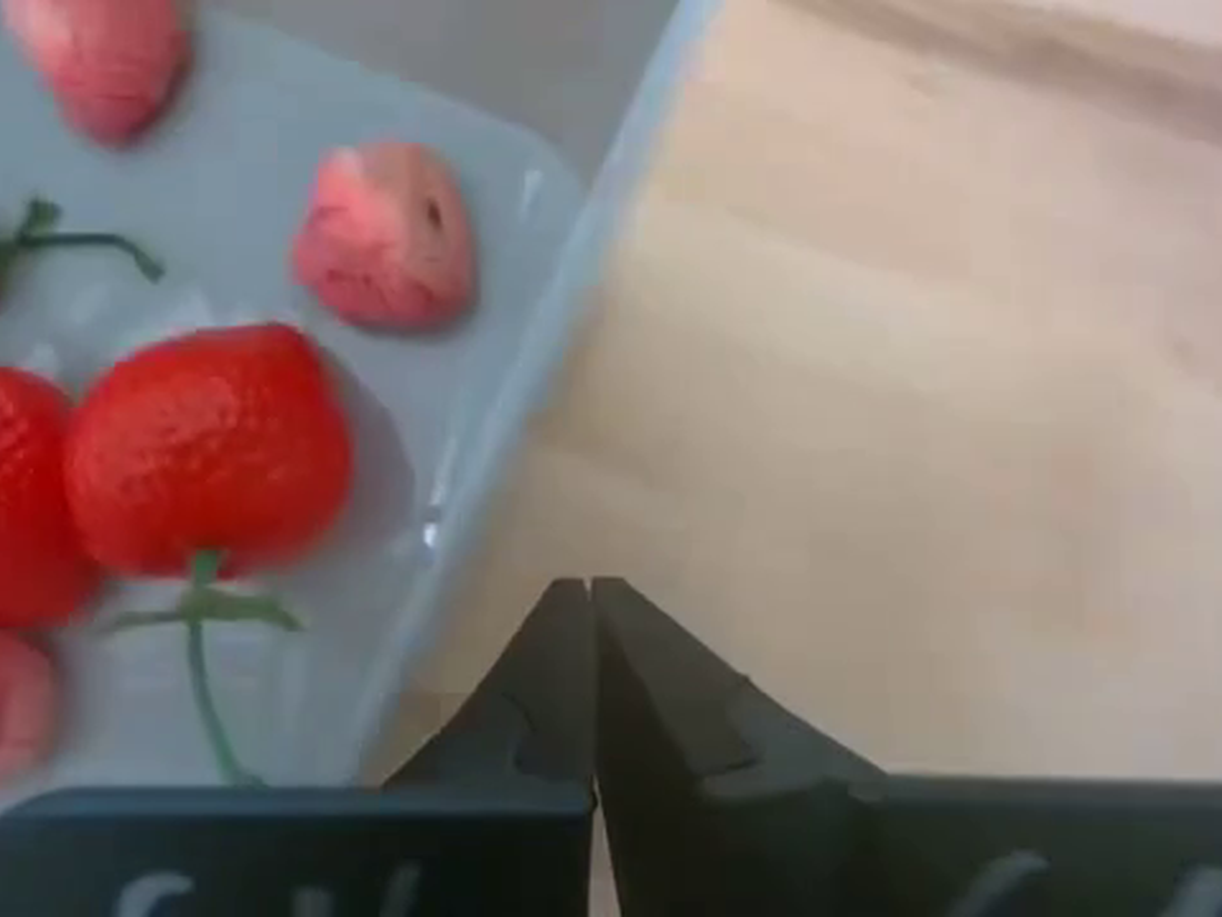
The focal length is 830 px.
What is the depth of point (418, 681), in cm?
14.6
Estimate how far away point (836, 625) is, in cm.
14.0
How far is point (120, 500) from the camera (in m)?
0.121
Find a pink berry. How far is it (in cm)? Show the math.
Position in the image: (383, 255)
Opposite edges: (378, 327), (395, 142)
Span in the image = √((395 - 378)² + (327 - 142)²) = 186 px
Real span ≈ 3.1 cm
Distance = focal length × real span / span in the image = 830 × 3.1 / 186 = 13.8 cm
